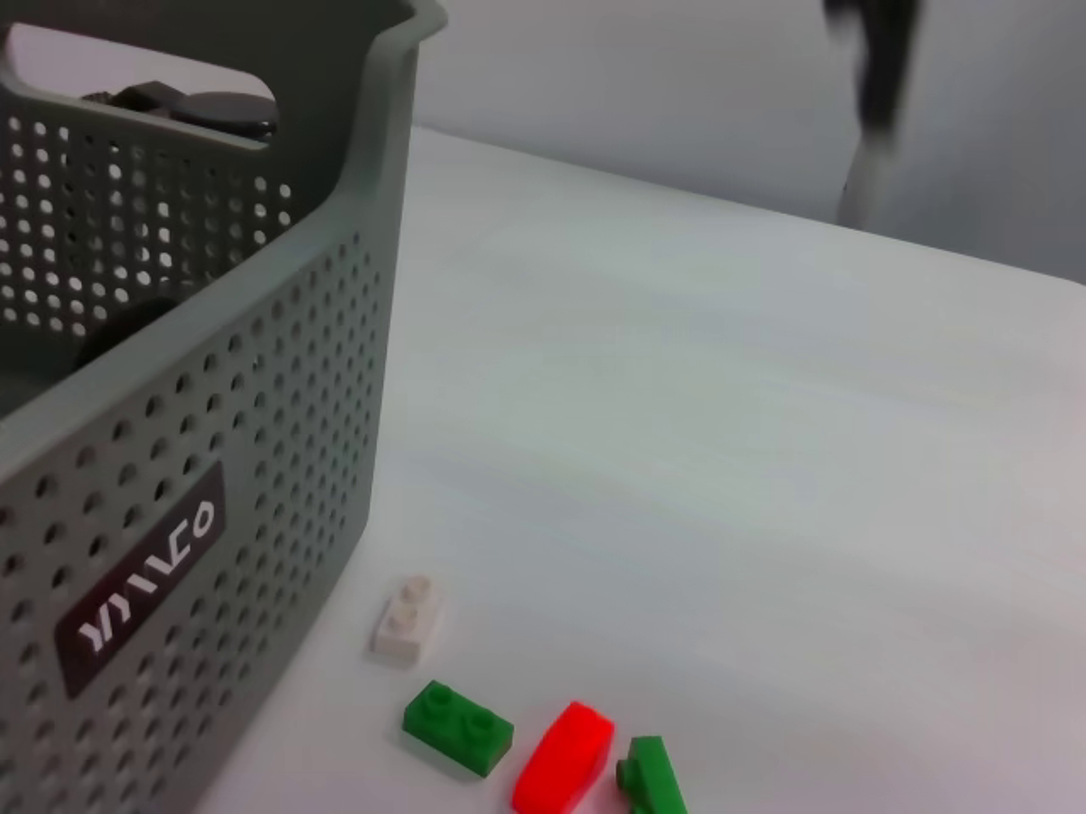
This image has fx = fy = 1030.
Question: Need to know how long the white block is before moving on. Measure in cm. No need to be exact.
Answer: 3

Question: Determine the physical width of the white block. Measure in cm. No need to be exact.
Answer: 2

